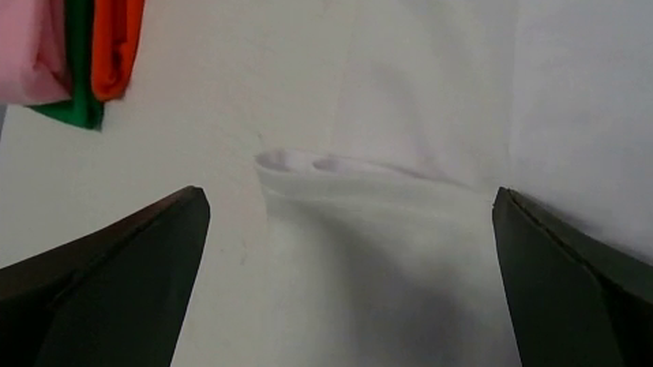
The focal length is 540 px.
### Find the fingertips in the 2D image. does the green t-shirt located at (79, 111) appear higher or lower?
The green t-shirt located at (79, 111) is higher in the 2D image.

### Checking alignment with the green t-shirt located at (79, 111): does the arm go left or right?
Going by the photo, left.

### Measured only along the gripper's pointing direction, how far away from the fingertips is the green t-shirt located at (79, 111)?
The green t-shirt located at (79, 111): 161 mm.

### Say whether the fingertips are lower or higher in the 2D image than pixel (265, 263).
In the 2D image, the fingertips appear higher than pixel (265, 263).

